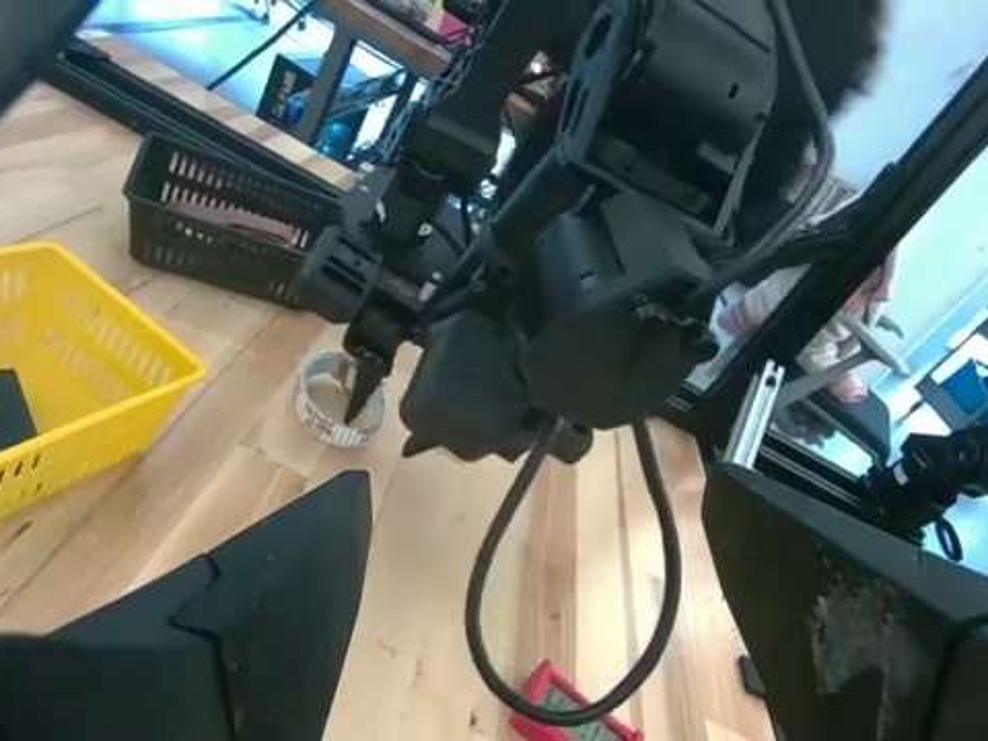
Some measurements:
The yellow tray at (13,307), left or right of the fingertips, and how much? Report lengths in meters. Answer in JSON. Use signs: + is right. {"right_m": -0.246}
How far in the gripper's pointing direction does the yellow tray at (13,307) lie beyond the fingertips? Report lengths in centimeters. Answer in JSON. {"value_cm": 22.3}
